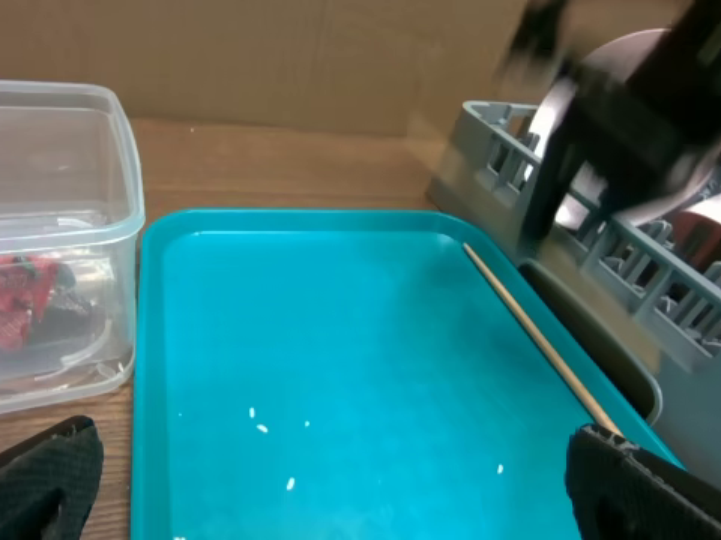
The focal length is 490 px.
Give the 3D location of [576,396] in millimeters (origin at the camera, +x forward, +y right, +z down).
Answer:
(337, 146, 86)

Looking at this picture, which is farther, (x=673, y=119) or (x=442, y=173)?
(x=442, y=173)

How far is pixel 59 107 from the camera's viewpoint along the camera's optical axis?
1.039 feet

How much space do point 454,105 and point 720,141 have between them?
437 mm

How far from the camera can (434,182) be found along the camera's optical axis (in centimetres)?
52.8

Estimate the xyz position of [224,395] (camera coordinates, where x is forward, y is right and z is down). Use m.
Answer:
(0.274, -0.077, 0.071)

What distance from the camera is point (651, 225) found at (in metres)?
0.384

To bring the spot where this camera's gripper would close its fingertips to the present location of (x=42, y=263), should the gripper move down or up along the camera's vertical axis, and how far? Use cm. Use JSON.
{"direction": "up", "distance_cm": 3.7}

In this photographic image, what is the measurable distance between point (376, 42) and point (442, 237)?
0.260 metres

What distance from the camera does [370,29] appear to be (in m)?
0.554

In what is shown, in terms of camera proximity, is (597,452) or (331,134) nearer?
(597,452)

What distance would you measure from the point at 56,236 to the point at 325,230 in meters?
0.249

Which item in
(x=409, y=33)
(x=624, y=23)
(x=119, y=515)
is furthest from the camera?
(x=624, y=23)

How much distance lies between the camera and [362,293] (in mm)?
373

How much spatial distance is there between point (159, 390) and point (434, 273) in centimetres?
23.8

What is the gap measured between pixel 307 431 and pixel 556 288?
9.06 inches

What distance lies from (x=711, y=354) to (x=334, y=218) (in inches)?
11.16

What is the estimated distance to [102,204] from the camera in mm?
360

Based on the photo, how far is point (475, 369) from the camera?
336mm

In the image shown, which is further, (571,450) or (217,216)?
(217,216)

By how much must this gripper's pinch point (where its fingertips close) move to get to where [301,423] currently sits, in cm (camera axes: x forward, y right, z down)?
(17.6, -2.7, 5.2)

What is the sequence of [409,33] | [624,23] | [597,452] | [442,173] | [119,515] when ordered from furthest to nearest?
[624,23] > [409,33] > [442,173] > [119,515] > [597,452]

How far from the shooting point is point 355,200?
0.491m

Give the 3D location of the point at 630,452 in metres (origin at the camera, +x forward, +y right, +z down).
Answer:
(0.081, 0.044, 0.030)

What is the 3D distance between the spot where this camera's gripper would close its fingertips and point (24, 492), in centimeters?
5.1

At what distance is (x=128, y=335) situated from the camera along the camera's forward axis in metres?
0.262

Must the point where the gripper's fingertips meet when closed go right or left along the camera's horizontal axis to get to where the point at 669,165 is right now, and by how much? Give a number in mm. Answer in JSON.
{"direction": "right", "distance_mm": 145}
